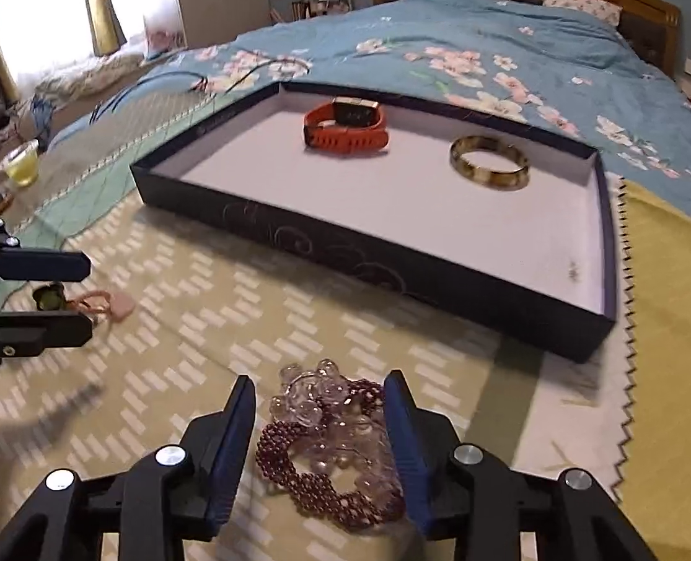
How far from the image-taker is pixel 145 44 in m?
1.997

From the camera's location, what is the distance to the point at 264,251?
0.207m

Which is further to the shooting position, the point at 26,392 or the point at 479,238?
the point at 479,238

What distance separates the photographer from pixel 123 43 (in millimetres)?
1829

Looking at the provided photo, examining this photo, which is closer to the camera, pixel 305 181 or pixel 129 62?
pixel 305 181

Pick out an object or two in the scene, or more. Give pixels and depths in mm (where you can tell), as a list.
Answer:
- gold bangle (489, 161)
- yellow cup (22, 163): 290 mm
- orange watch (347, 126)
- dark box tray (365, 250): 172 mm

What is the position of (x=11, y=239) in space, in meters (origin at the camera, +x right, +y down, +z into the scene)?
(-0.177, -0.024, 0.144)

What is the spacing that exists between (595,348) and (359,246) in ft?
0.386

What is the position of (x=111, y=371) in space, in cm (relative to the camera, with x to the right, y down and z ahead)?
(-11.1, 4.3, 15.3)

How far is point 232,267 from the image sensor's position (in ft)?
0.652

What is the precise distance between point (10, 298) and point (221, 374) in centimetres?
18.0

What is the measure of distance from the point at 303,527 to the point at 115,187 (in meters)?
0.291

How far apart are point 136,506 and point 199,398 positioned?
0.305ft

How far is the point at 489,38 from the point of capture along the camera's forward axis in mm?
945

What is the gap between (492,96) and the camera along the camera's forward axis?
0.534 meters

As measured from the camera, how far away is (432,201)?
234 mm

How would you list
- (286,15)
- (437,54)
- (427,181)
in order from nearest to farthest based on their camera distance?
(427,181), (437,54), (286,15)

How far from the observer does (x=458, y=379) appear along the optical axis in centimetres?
14.9
